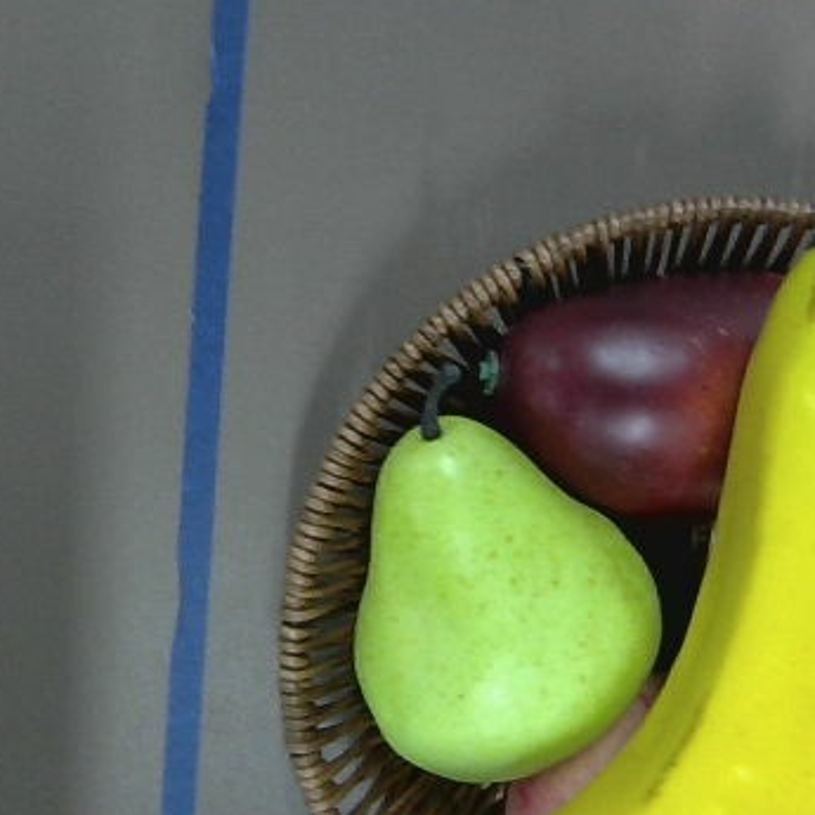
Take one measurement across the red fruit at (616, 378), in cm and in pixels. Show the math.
Actual size ~ 5.4 cm
Edges: (583, 498), (644, 282)
Size in pixels = sqrt((644 - 583)**2 + (498 - 282)**2) = 224 px
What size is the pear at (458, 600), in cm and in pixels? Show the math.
Actual size ~ 7.0 cm
Edges: (371, 531), (612, 721)
Size in pixels = sqrt((612 - 371)**2 + (721 - 531)**2) = 307 px
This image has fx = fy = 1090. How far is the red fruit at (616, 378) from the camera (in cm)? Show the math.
Depth = focal length * actual size / size in pixels = 1090 * 5.4 / 224 = 26.3 cm
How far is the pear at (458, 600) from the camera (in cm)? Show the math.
Depth = focal length * actual size / size in pixels = 1090 * 7.0 / 307 = 24.9 cm
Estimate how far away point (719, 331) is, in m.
0.255
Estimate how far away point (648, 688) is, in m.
0.262
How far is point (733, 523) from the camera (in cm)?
22.9
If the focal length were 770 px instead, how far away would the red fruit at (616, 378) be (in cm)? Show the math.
Depth = focal length * actual size / size in pixels = 770 * 5.4 / 224 = 18.6 cm
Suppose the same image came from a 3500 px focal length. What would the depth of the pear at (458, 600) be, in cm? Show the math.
Depth = focal length * actual size / size in pixels = 3500 * 7.0 / 307 = 79.8 cm
